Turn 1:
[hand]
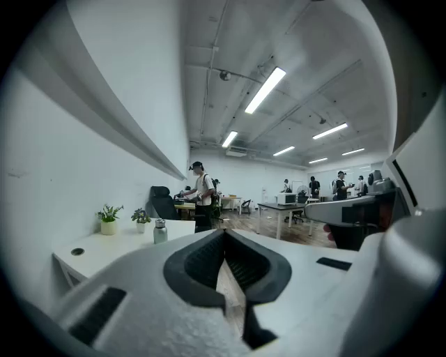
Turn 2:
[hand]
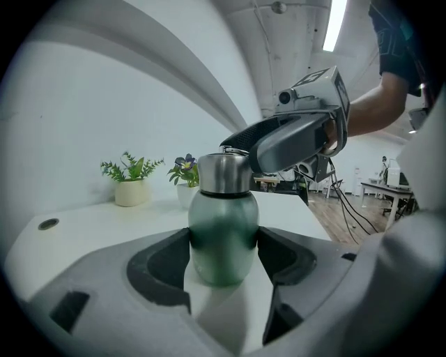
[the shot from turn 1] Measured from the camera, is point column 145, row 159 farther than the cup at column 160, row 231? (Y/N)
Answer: Y
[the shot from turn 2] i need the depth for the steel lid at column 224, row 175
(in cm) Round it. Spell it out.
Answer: Eight centimetres
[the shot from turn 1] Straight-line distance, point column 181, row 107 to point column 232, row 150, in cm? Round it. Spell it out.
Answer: Three hundred eight centimetres
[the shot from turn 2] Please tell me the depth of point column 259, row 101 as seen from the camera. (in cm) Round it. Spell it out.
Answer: Two hundred sixty-eight centimetres
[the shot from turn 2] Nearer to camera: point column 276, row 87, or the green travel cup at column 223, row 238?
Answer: The green travel cup at column 223, row 238
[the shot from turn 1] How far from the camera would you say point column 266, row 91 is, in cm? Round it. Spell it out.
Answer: One hundred forty-seven centimetres
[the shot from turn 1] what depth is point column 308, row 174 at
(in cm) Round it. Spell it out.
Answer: Five hundred thirty-two centimetres
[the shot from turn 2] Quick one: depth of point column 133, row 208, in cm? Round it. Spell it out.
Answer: Twenty-five centimetres
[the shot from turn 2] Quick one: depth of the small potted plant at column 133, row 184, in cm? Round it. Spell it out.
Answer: Twenty-seven centimetres
